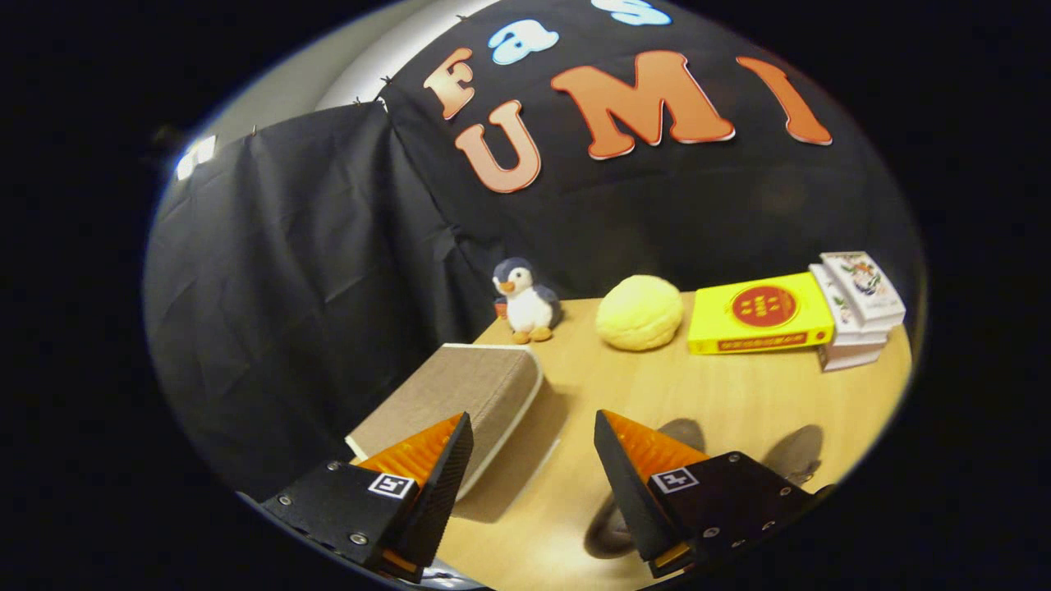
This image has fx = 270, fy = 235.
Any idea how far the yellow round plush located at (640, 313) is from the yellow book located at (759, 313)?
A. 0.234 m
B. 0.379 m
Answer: A. 0.234 m
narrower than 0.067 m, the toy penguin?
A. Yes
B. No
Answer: B. No
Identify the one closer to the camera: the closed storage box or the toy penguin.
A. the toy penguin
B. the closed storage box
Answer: B. the closed storage box
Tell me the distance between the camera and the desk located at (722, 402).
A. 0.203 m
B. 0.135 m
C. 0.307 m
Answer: C. 0.307 m
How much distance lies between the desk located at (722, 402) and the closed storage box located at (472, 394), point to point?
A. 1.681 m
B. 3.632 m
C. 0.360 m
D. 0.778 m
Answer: C. 0.360 m
